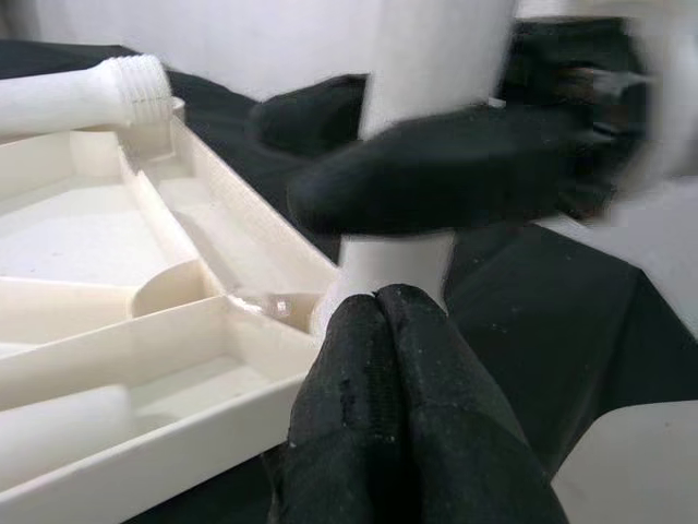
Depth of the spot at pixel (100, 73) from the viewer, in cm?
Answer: 33.0
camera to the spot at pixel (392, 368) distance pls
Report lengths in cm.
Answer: 6.8
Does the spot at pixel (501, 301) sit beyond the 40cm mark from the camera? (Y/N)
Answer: N.
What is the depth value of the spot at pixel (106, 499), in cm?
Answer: 13.2
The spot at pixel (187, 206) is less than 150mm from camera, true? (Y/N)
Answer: N.
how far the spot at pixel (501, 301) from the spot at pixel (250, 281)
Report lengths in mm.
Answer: 157
